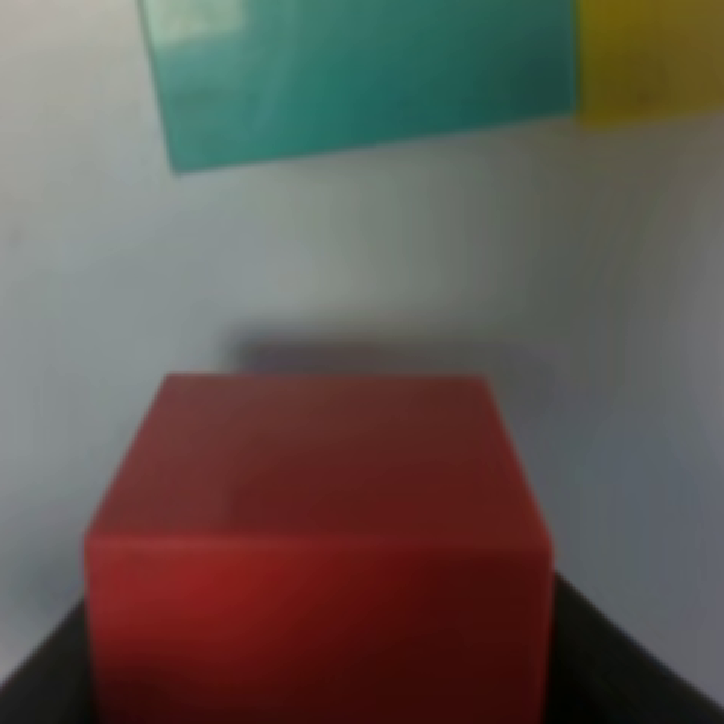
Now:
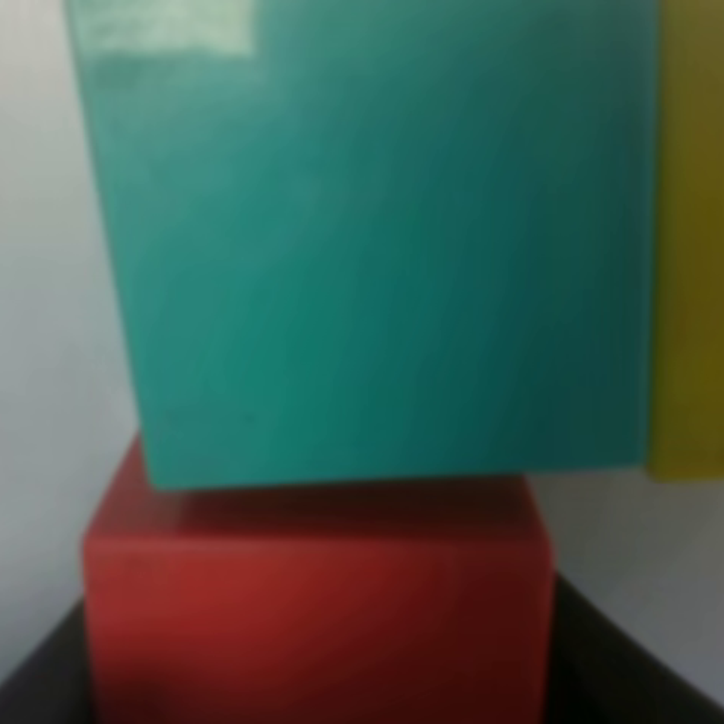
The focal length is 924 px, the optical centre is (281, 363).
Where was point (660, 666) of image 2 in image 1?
on the gripper
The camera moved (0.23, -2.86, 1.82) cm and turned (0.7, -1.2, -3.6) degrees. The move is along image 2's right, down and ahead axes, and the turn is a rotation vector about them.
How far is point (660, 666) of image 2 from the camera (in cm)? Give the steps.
Match in image 1: it moves with the camera, so can't triangulate
Depth ≈ 10.1 cm
